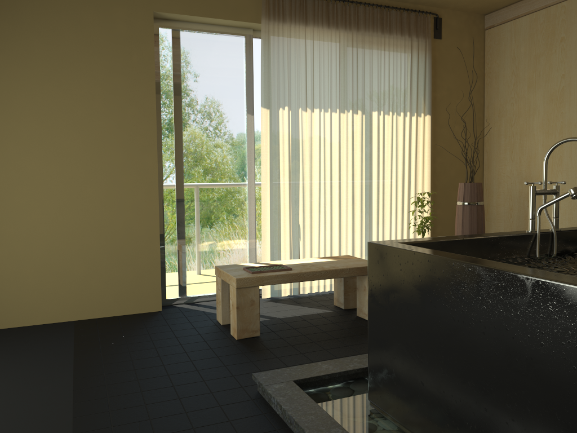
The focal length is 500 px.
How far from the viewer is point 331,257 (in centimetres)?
397

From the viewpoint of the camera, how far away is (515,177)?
15.7ft

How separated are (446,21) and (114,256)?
3.76 metres

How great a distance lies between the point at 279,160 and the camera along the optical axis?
13.8 ft

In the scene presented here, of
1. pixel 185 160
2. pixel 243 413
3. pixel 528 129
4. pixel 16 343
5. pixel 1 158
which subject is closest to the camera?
pixel 243 413

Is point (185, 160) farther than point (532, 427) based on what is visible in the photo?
Yes

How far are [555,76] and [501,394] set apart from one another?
3.72 metres

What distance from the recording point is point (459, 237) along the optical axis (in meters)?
2.29

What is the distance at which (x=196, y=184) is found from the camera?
13.7ft

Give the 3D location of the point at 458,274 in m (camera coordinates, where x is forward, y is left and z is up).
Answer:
(1.65, -0.56, -0.22)

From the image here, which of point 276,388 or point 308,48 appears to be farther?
point 308,48

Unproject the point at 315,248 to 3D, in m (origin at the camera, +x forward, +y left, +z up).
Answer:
(4.42, -0.24, -0.35)

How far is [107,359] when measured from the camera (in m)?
2.88

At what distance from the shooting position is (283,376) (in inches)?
94.5

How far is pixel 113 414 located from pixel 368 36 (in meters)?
3.68

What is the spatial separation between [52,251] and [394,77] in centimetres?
325

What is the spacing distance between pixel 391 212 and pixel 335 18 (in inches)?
71.7

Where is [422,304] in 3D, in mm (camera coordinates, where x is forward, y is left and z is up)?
(1835, -492, -352)

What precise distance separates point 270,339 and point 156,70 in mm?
2291

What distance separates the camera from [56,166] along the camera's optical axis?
360 centimetres

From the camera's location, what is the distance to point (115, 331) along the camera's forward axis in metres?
3.41

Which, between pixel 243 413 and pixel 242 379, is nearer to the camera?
pixel 243 413

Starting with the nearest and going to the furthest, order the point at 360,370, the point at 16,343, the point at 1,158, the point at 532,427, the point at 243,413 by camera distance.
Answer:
the point at 532,427 < the point at 243,413 < the point at 360,370 < the point at 16,343 < the point at 1,158
